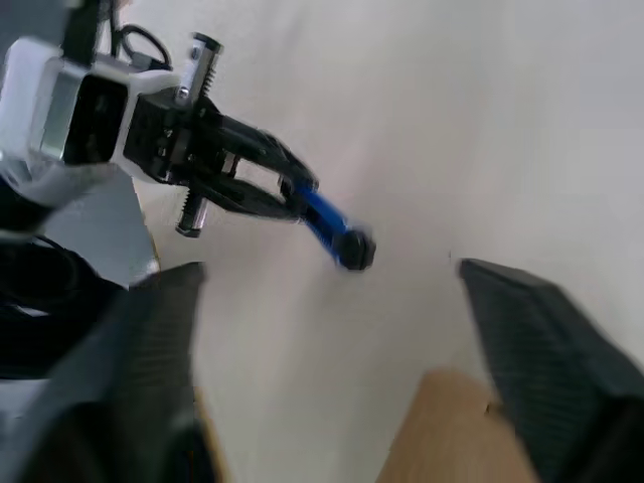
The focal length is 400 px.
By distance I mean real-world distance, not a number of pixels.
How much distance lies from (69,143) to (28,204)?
137mm

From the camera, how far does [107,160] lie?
19.3cm

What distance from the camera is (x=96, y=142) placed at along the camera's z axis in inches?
6.98

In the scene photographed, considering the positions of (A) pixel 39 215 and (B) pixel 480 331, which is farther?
(A) pixel 39 215

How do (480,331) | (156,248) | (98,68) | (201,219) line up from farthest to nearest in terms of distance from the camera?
(156,248), (201,219), (98,68), (480,331)

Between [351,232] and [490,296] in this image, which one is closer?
[490,296]

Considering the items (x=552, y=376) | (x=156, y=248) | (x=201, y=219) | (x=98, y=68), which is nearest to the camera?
(x=552, y=376)

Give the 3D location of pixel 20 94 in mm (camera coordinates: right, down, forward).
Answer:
(-113, -56, 150)

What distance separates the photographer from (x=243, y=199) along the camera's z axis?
0.193 m

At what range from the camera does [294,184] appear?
18.9 cm

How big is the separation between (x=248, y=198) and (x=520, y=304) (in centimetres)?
14.3

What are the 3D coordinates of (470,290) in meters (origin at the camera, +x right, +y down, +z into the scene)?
(0.038, 0.012, 0.097)

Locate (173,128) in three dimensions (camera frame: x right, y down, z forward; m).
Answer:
(-0.069, -0.054, 0.191)

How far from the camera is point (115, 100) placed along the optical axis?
6.99 inches

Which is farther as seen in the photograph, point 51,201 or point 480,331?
point 51,201

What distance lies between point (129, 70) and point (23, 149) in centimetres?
6.0

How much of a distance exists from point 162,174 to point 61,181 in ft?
0.283

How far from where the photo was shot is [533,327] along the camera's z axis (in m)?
0.069

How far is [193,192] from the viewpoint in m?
0.212

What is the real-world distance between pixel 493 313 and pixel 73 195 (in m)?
0.285

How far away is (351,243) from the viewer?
169 mm

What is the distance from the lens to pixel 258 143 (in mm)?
194
